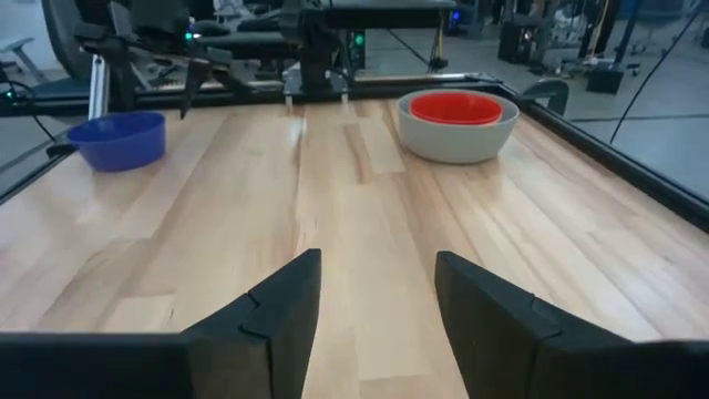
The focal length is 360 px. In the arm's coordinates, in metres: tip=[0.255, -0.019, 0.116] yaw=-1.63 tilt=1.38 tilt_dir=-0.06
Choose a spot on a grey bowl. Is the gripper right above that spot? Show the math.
Grey bowl: pixel (444, 143)
Going straight down, the gripper lands: below the picture
Error right in the picture ≈ 0.103 m
Error up in the picture ≈ 0.335 m
Picture right, in the arm's axes = (cos(yaw), sin(yaw)) = (cos(-1.63), sin(-1.63)) = (-0.059, -0.998)
Picture up, in the arm's axes = (-sin(yaw), cos(yaw)) = (0.998, -0.059)
Move = error right × picture right + error up × picture up = 0.103 × (-0.059, -0.998) + 0.335 × (0.998, -0.059) = (0.328, -0.123) m
New position = tip + move = (0.255, -0.019) + (0.328, -0.123) = (0.583, -0.142) m
Distance to move = √(0.328² + (-0.123)²) = 0.350 m
Lined up (within 0.02 m)? 0.350 ≥ 0.02, so no
